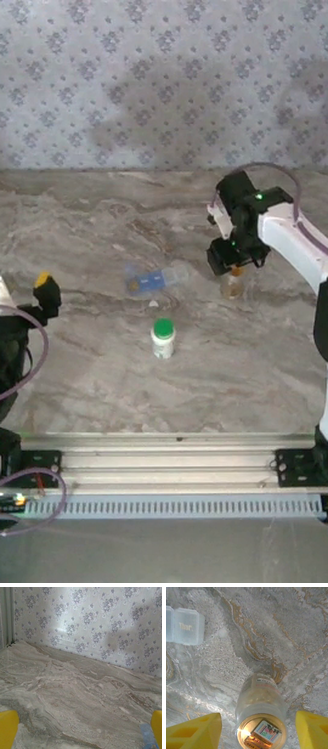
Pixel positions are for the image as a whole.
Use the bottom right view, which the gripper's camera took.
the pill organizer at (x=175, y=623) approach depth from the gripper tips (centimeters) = 9
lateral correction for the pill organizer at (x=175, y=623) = left
